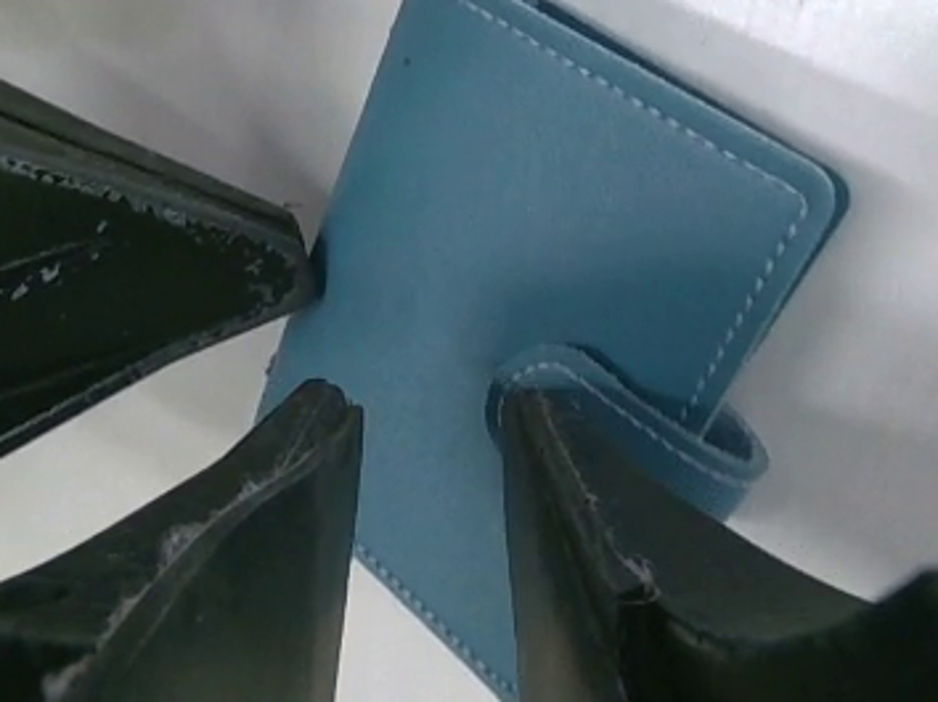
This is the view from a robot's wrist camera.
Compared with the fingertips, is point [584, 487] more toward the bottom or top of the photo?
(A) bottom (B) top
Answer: A
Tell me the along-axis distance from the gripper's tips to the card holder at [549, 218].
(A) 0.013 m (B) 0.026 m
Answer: B
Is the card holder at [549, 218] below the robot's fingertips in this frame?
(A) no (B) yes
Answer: A
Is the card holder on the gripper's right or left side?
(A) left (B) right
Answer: B
